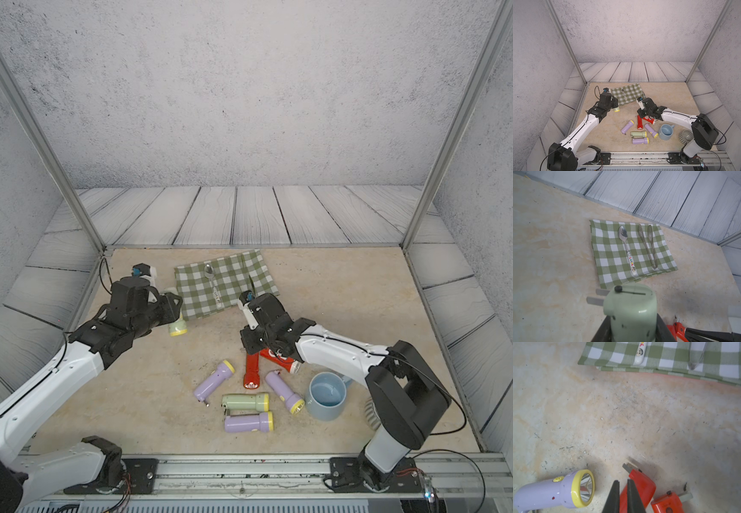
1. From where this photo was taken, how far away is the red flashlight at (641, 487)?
15 centimeters
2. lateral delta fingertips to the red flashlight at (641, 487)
Right: 2 centimeters
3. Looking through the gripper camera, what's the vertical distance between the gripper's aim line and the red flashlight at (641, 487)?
Down: 6 centimeters
